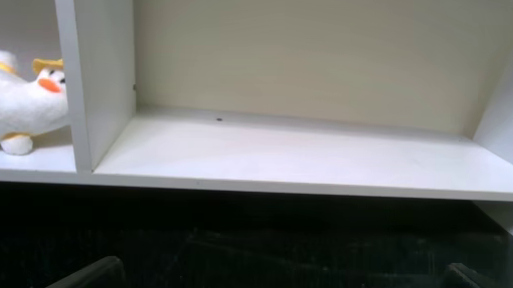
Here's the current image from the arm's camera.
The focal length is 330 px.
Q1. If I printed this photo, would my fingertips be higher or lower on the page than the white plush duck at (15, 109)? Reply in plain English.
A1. The fingertips are lower in the photo.

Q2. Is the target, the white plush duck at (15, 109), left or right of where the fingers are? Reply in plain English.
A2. Compared with the jaws, the white plush duck at (15, 109) is off to the left.

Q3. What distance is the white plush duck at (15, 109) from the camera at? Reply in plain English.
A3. The camera depth at the white plush duck at (15, 109) is 294 millimeters.

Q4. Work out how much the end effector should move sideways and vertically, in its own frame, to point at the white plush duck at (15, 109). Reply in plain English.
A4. To line the gripper up with the white plush duck at (15, 109) in its own frame, it should move 245 millimeters to the left and 22 millimeters down.

